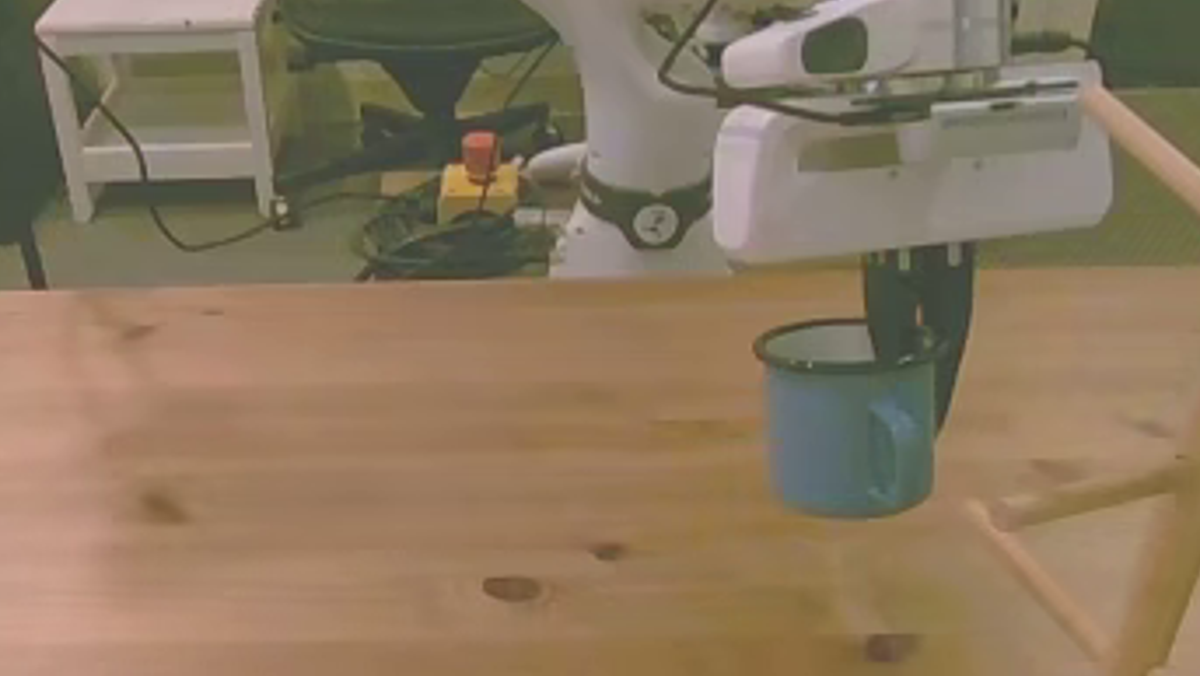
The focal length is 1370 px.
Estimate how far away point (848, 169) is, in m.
0.632
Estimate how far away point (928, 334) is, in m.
0.667
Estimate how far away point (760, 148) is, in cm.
61.4
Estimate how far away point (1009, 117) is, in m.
0.650
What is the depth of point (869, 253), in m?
0.656
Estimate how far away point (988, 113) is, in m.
0.644
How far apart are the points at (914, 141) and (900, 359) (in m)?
0.103
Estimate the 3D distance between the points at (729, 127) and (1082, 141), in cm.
17.5
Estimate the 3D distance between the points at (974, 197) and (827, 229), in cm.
7.7
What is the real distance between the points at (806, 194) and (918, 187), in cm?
5.7
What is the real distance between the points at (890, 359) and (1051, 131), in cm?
13.1
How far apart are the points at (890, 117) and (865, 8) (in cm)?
5.4
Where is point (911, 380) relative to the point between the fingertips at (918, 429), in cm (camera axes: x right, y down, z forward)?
-0.9, -2.4, -1.7
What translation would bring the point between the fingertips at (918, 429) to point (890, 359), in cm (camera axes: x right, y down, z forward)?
-1.7, -3.5, -1.0
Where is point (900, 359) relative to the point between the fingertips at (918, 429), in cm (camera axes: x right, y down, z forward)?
-1.5, -3.4, -2.0
